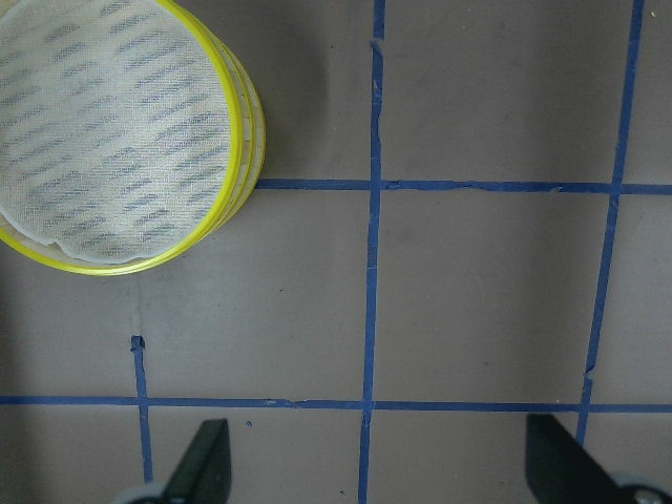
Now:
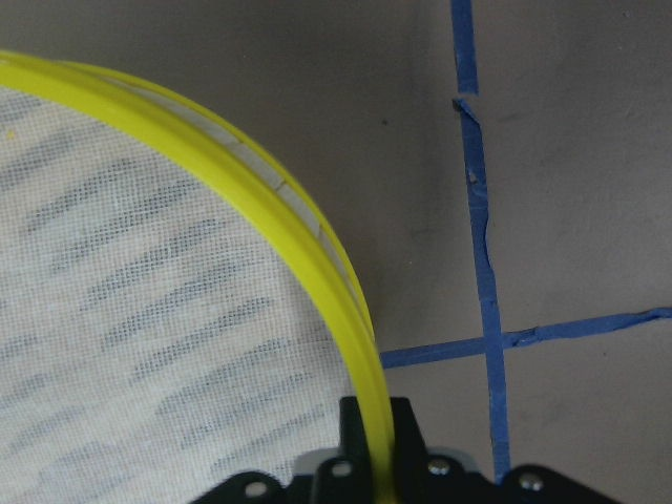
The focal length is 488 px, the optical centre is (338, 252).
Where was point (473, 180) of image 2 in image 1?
[375, 87]
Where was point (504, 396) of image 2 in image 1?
[378, 219]
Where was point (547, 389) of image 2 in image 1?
[403, 219]
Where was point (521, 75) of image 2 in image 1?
[408, 33]
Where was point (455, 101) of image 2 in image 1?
[371, 41]
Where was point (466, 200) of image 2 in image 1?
[370, 98]
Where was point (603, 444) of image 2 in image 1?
[432, 260]
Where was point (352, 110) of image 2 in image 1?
[315, 37]
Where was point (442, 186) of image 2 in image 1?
[358, 88]
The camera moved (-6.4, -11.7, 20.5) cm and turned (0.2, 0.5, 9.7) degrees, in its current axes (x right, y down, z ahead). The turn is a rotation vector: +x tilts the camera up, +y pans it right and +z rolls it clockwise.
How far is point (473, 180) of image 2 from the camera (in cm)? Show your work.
In image 1: (375, 87)
Lens distortion: small
With the camera's turn undone = (375, 87) rotated by (-0.2, -0.5, -9.7) degrees = (343, 85)
Disparity in x = 343 − 473 = -130 px
Pixels from centre = 343 − 338 = 5 px
Depth = (focal length × move right − pixels from centre × move ahead) / disparity = (488 × (-6.4) − 5 × 20.5) / (-130) = (-3123.2 − 102.5) / (-130) = -3225.7 / (-130) = 24.8 cm
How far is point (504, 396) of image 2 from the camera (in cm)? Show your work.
In image 1: (378, 219)
Lens distortion: small
With the camera's turn undone = (378, 219) rotated by (-0.2, -0.5, -9.7) degrees = (368, 215)
Disparity in y = 215 − 396 = -181 px
Pixels from centre = 215 − 252 = -37 px
Depth = (focal length × move down − pixels from centre × move ahead) / disparity = (488 × (-11.7) − (-37) × 20.5) / (-181) = (-5709.6 − (-758.5)) / (-181) = -4951.1 / (-181) = 27.4 cm
